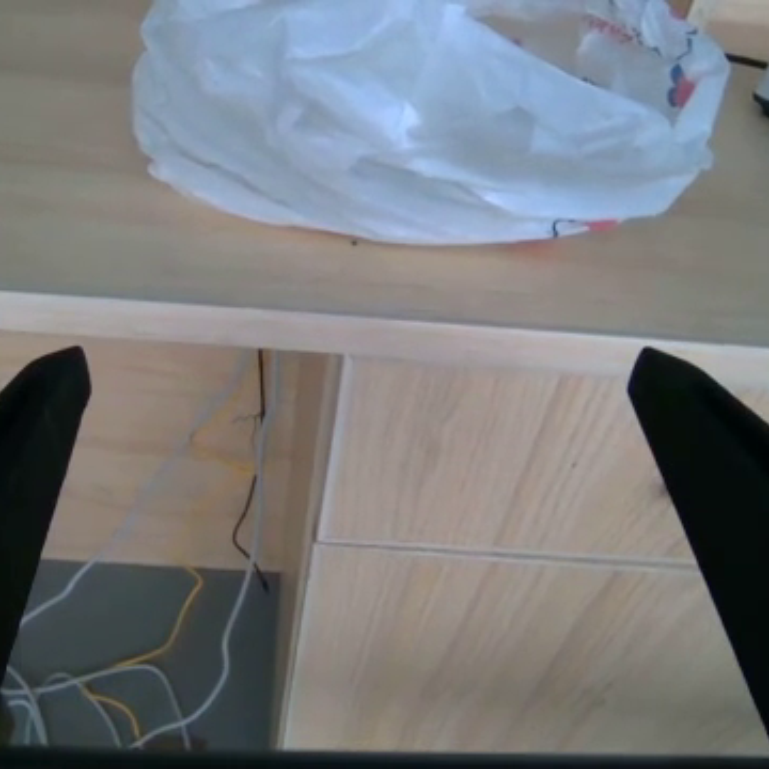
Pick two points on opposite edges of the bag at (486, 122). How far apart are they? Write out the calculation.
True size ≈ 26.8 cm
Edge pixels: (133, 122), (714, 122)
Size in pixels = 714 − 133 = 581 px
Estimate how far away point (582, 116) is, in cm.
24.2
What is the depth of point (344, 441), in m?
0.32
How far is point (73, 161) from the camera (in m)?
0.35
